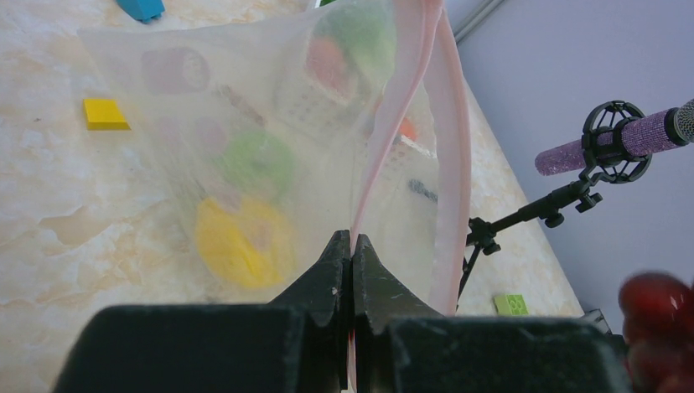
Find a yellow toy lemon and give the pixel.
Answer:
[236, 243]

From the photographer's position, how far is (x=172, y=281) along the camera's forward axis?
0.972ft

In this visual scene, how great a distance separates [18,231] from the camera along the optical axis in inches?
9.95

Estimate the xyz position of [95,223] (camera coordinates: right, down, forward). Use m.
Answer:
(-0.197, 0.021, 0.283)

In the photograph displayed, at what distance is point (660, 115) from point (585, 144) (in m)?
0.07

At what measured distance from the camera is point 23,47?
31.1 centimetres

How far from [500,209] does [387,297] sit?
0.66m

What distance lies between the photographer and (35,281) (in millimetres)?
246

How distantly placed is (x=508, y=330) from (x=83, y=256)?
31.7cm

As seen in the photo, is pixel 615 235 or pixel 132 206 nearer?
pixel 132 206

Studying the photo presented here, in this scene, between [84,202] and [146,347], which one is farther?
[84,202]

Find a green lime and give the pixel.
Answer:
[256, 161]

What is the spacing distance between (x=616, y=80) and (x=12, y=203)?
2.963 ft

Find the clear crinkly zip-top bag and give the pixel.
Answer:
[148, 113]

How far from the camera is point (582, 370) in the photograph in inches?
1.21

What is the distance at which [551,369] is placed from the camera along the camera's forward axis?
0.03 metres

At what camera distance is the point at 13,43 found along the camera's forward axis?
1.009 ft

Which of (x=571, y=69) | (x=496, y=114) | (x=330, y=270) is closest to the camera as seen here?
(x=330, y=270)

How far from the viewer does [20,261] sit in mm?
246

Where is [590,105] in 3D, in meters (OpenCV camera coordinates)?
(0.493, -0.185, 0.722)
